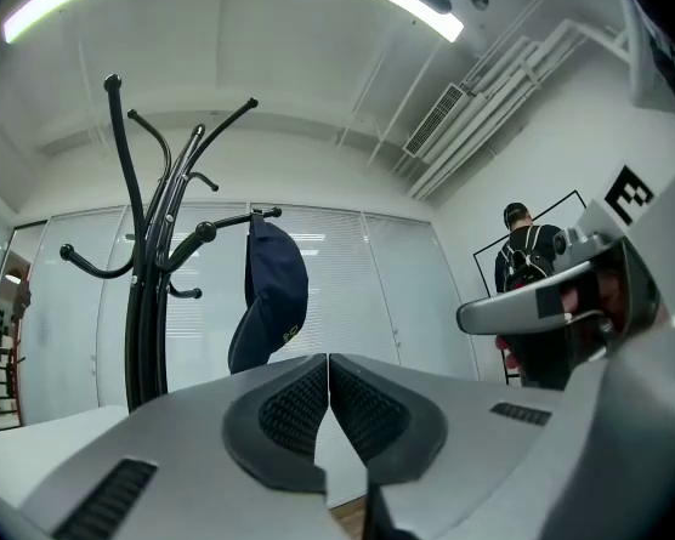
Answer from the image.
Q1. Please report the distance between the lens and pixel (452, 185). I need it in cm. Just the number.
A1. 207.6

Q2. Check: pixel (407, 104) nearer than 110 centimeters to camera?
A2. no

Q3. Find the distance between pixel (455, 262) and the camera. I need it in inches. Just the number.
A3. 84.2

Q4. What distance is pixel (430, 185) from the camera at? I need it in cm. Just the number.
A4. 205.0

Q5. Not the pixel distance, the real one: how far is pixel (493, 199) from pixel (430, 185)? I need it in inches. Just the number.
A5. 30.2

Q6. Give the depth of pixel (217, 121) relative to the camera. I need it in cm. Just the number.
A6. 141.3

